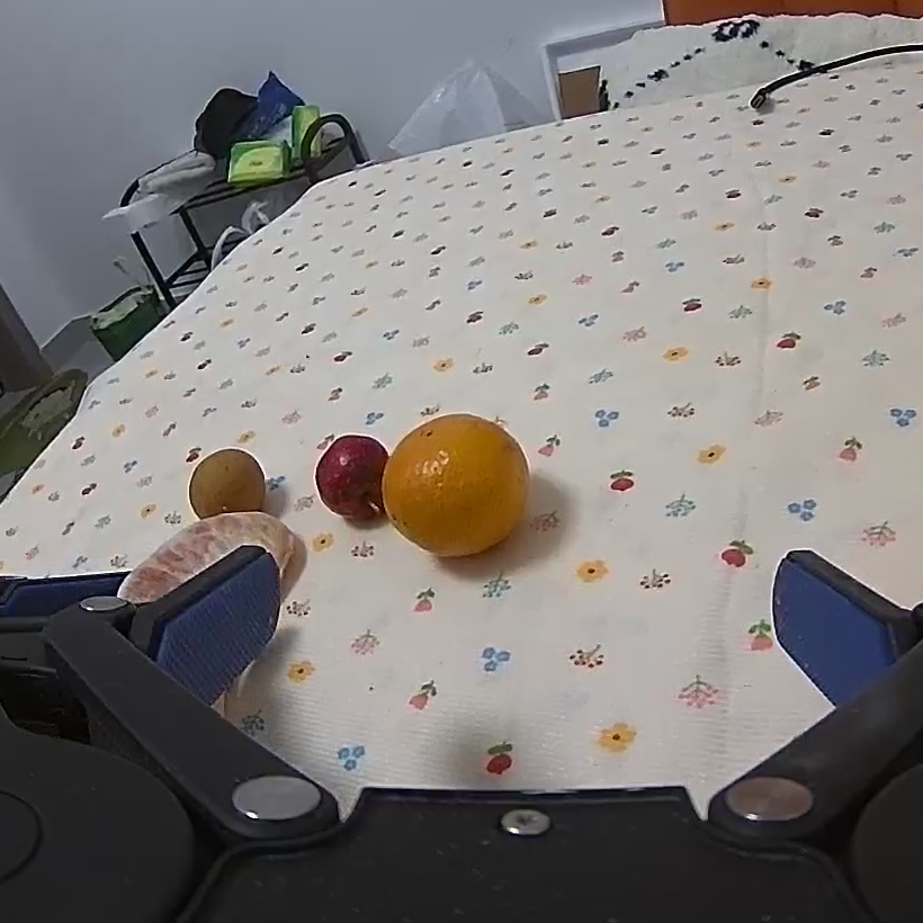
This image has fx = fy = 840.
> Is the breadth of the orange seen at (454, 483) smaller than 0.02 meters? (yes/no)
no
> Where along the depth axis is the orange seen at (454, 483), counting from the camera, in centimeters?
20.9
